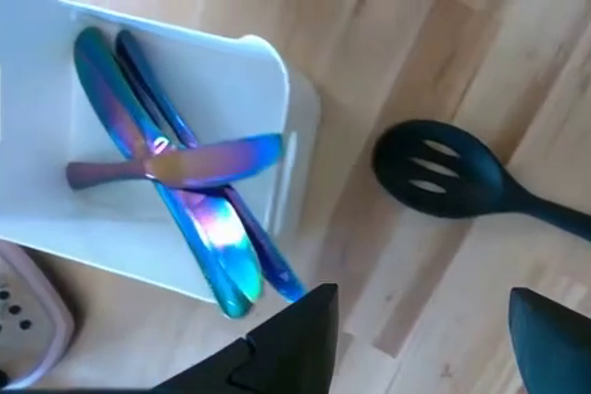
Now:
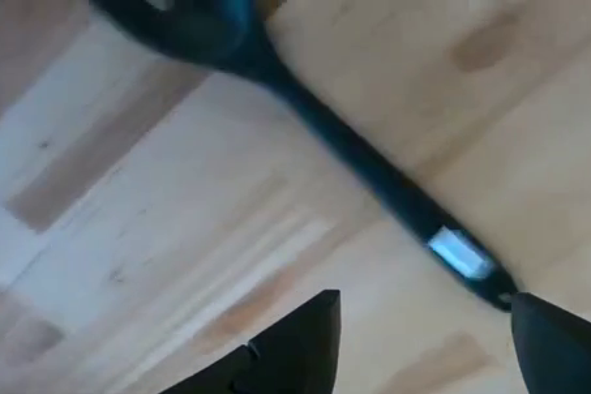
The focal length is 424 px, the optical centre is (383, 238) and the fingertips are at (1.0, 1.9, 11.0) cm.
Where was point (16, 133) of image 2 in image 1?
[372, 297]
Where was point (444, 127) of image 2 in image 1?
out of view
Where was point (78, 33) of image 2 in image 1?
[394, 227]
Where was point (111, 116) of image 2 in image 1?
[423, 267]
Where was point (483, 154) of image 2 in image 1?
out of view
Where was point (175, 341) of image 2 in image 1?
out of view
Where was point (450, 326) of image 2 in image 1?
out of view
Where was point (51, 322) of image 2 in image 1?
out of view
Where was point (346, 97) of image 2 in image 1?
[572, 195]
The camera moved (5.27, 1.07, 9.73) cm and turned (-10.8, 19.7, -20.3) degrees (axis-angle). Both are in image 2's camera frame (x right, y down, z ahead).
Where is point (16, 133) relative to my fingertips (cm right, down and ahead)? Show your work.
In image 1: (372, 297)
Lens distortion: small
With the camera's turn undone = (372, 297) rotated by (10.8, -19.7, 20.3) degrees = (215, 184)
Disparity in x = 215 - 16 = 199 px
Pixels from centre = 215 - 383 = -168 px
Depth = (focal length · move right - pixels from centre · move ahead) / disparity = (424 · 5.27 - (-168) · 9.73) / 199 = (2234.48 - (-1634.64)) / 199 = 3869.12 / 199 = 19.4 cm
Right of the camera ≈ -17.1 cm
Down from the camera ≈ -4.9 cm
Offset = (right, down, depth) - fingertips = (-17.1, -4.9, 19.4) - (1.0, 1.9, 11.0) = (-18.1, -6.8, 8.4) cm
Between the fingers? no
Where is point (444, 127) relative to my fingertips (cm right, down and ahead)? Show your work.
In image 1: out of view, so can't triangulate
Estimated depth ≈ 19.6 cm
Right of the camera = (x - centre x) · depth / focal length = (444 - 383) · 19.6 / 424 = 2.8 cm
Down from the camera = (y - centre y) · depth / focal length = (127 - 238) · 19.6 / 424 = -5.1 cm
Offset = (right, down, depth) - fingertips = (2.8, -5.1, 19.6) - (1.0, 1.9, 11.0) = (1.8, -7.0, 8.6) cm
Between the fingers? no
